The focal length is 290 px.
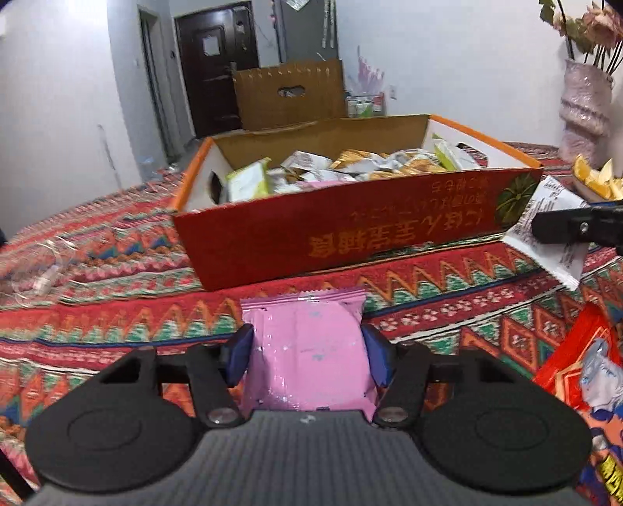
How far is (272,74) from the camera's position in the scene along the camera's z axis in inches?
35.30

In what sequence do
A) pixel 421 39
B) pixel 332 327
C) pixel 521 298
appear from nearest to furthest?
pixel 332 327 < pixel 521 298 < pixel 421 39

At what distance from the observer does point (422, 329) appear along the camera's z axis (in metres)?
0.17

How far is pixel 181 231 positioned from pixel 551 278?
0.30m

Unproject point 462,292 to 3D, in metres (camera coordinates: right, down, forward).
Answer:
(0.111, 0.025, 0.191)

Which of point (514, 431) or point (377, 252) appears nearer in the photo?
point (514, 431)

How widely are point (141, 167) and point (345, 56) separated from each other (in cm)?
215.5

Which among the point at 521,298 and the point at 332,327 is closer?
the point at 332,327

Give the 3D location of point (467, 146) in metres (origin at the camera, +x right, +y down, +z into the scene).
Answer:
(0.205, -0.147, 0.318)

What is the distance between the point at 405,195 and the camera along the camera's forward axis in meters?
0.20

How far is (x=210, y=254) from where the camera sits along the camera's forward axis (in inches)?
7.77

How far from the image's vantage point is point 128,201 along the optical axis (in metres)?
0.40

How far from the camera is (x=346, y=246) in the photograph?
0.710ft

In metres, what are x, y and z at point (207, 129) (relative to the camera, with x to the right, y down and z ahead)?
(-1.617, -2.066, 4.096)

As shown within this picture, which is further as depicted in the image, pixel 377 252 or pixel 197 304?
pixel 377 252

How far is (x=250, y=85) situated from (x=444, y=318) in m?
1.02

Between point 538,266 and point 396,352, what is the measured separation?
0.648 ft

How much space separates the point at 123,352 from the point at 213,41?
4.74 m

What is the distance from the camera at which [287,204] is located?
0.18 meters

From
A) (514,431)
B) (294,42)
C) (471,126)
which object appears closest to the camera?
(514,431)

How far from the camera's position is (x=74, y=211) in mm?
424

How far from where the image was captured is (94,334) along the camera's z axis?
186 millimetres

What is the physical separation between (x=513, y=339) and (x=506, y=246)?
0.11 meters
